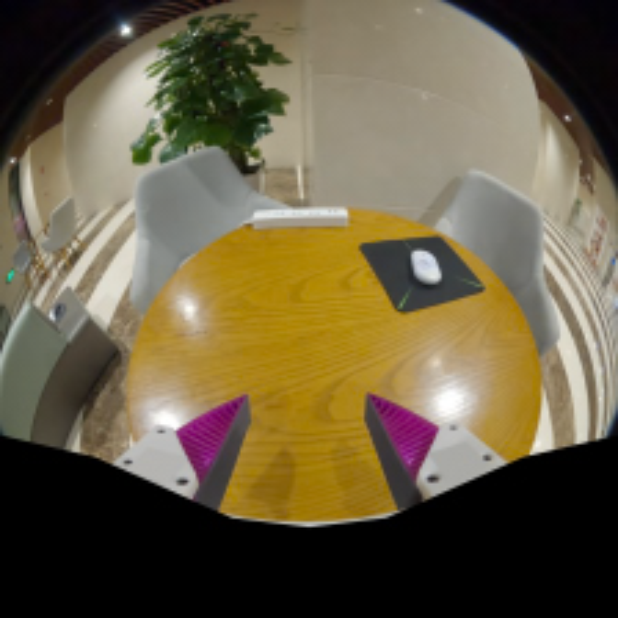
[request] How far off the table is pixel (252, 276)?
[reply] 0.0 cm
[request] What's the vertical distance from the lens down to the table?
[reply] 32.1 cm
